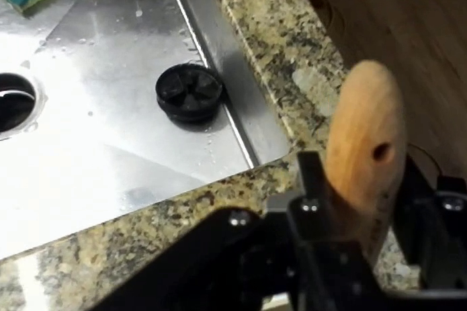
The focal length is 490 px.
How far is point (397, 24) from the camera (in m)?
1.684
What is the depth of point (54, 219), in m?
0.567
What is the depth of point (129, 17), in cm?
70.4
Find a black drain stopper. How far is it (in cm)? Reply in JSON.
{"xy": [188, 86], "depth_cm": 63.2}
